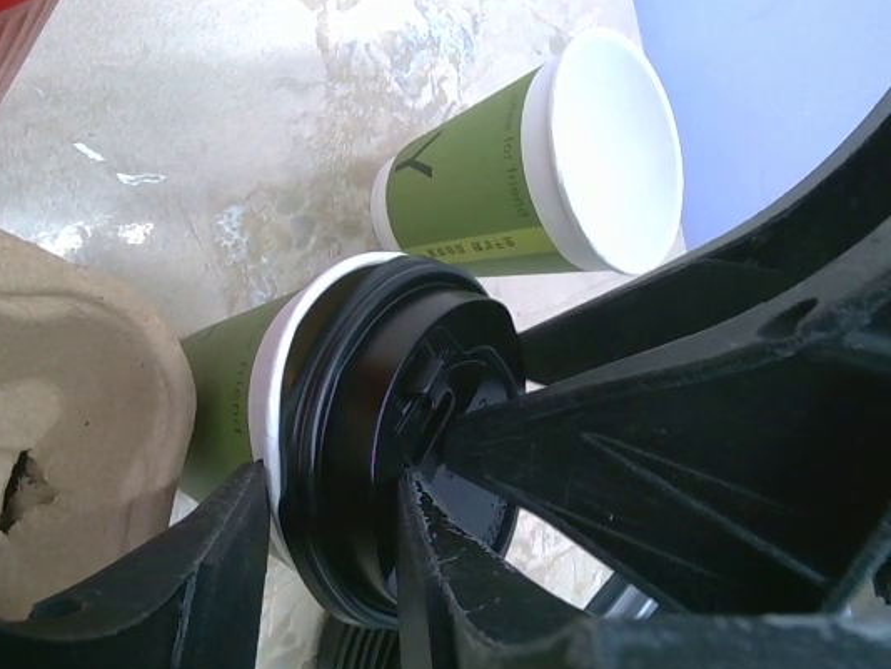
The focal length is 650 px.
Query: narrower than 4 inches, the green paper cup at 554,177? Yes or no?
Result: yes
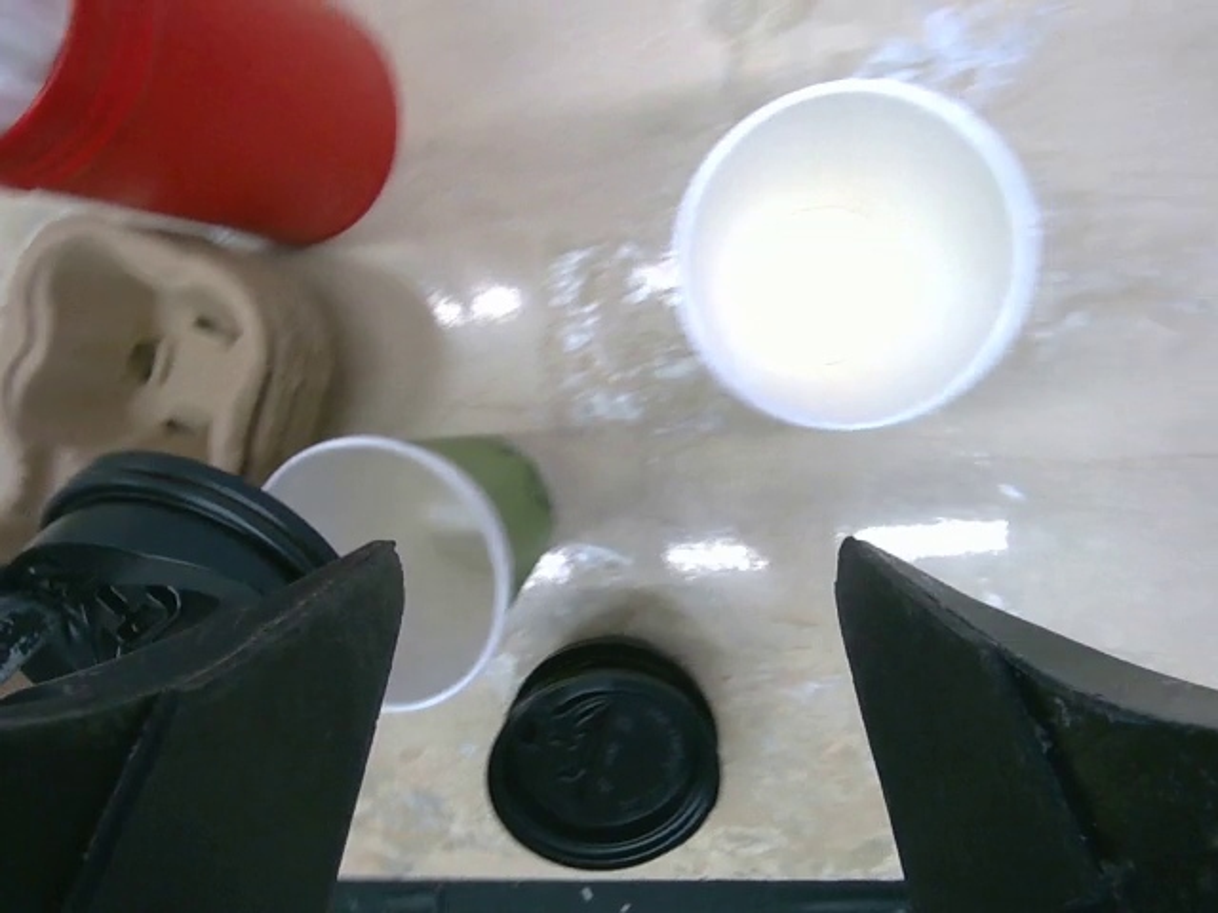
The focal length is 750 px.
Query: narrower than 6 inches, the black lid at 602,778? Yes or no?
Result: yes
